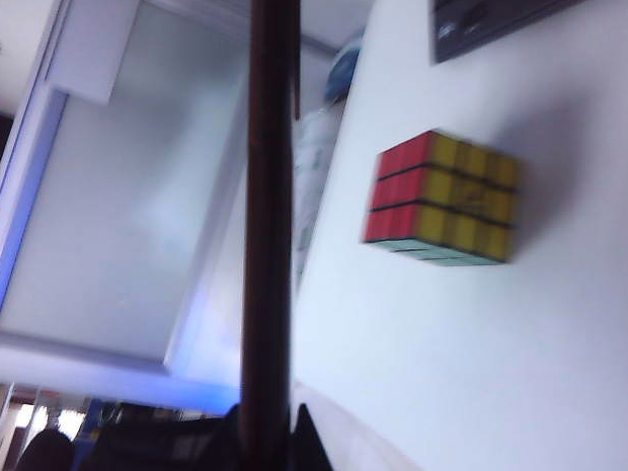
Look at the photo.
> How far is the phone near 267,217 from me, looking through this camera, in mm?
80 mm
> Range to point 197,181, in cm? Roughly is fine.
73 cm
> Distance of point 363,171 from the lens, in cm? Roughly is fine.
46 cm
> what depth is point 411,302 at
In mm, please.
318 mm
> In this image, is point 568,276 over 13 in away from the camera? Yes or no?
no
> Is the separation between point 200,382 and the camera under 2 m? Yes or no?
yes
